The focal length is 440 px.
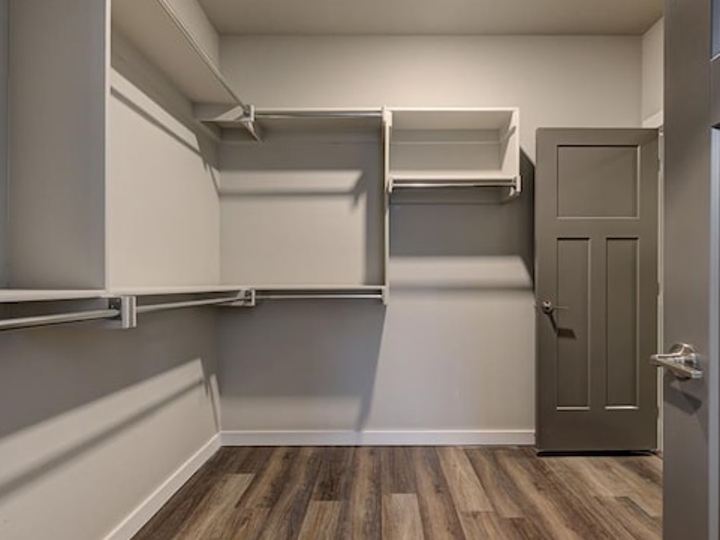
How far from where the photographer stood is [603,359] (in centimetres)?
259

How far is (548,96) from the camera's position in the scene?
2.83m

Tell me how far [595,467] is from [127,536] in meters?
2.38

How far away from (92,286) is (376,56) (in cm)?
229

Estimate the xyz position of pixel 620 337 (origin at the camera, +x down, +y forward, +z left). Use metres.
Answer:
(0.41, 2.60, -1.59)

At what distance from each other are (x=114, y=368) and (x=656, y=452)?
2976 millimetres

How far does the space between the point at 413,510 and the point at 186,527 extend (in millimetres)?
1007

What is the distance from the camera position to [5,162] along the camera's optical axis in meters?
1.28

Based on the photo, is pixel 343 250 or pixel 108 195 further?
pixel 343 250

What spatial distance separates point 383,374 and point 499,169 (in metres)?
1.50

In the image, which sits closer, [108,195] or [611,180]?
[108,195]

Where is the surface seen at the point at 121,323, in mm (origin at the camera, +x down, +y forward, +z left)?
(163, 1331, 704)

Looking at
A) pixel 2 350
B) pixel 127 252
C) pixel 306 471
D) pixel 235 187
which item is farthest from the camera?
pixel 235 187

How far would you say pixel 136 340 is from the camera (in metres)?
1.92

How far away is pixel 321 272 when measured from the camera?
2.84m

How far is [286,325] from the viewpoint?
2.86 meters

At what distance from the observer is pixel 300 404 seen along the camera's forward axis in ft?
9.31

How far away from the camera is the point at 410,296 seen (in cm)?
283

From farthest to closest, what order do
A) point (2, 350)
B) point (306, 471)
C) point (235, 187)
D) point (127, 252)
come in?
point (235, 187) → point (306, 471) → point (127, 252) → point (2, 350)

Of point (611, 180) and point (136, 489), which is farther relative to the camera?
point (611, 180)

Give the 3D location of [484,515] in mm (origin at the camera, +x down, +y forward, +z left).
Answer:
(1118, 1935, -567)

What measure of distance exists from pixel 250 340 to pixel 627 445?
2.42 meters

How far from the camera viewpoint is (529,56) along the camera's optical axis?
2.85 metres
